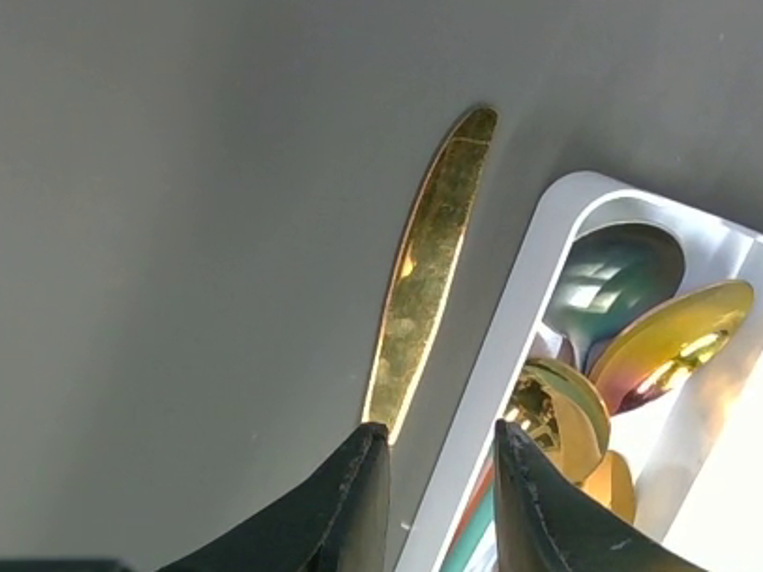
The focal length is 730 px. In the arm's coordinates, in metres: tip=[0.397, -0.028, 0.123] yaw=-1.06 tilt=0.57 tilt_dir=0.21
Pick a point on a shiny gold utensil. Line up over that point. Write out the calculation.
Shiny gold utensil: at (430, 250)
Spot straight below the gripper: (384, 302)
Gap right in the image ≈ 0.016 m
Gap up in the image ≈ 0.018 m
Image right, in the arm's axes = (cos(yaw), sin(yaw)) = (cos(-1.06), sin(-1.06)) = (0.489, -0.872)
Image up, in the arm's axes = (-sin(yaw), cos(yaw)) = (0.872, 0.489)
Move = gap right × image right + gap up × image up = 0.016 × (0.489, -0.872) + 0.018 × (0.872, 0.489) = (0.024, -0.005) m
New position = tip + move = (0.397, -0.028) + (0.024, -0.005) = (0.421, -0.033) m
Distance to move = √(0.024² + (-0.005)²) = 0.025 m
Lined up already (within 0.02 m)? 0.025 ≥ 0.02, so no
